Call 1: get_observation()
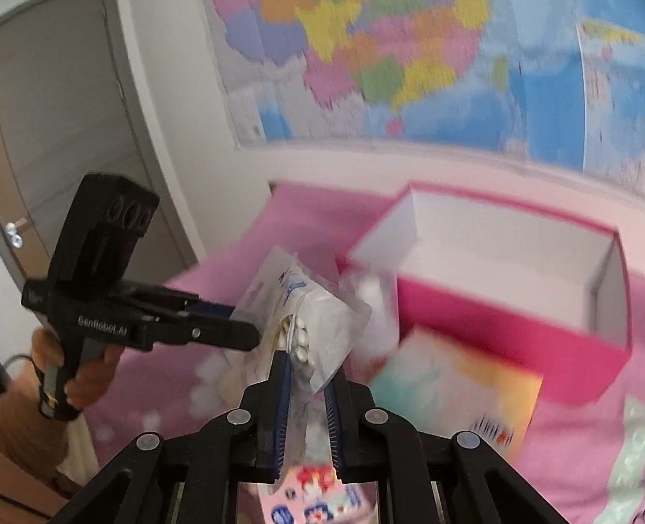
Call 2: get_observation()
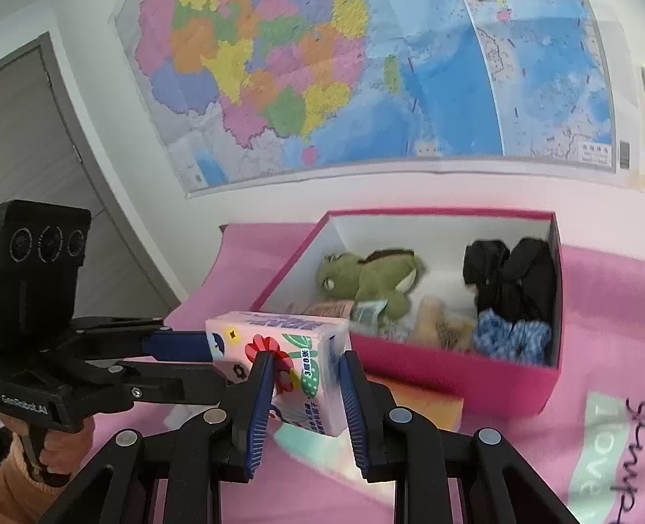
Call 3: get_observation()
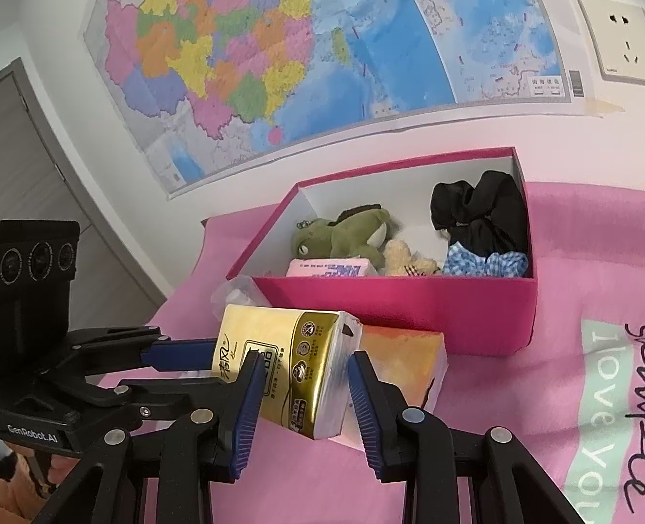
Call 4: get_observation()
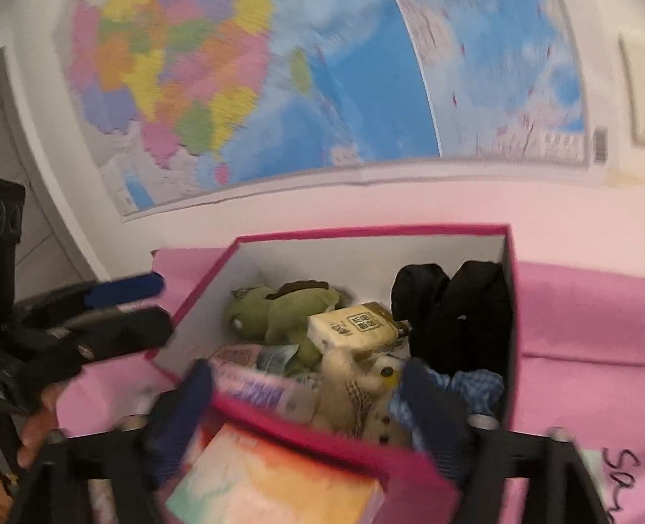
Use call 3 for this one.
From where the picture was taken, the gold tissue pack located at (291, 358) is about 11.0 centimetres away.
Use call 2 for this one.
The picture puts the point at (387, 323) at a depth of 30.8 centimetres.
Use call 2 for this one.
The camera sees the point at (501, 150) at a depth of 25.7 centimetres.
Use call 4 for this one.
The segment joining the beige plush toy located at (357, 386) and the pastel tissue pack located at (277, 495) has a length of 9.3 centimetres.
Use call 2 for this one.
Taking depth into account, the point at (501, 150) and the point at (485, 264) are 12.4 centimetres apart.
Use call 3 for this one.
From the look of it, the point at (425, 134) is 31.5 centimetres from the camera.
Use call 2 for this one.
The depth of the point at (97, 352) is 12.9 centimetres.
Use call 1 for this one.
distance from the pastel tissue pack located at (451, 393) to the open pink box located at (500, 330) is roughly 7.1 centimetres
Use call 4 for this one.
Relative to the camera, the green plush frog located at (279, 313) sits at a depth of 27.5 centimetres.
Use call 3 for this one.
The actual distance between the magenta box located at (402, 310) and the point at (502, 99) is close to 24.4 centimetres.
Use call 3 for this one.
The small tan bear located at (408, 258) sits 24.7 centimetres from the camera.
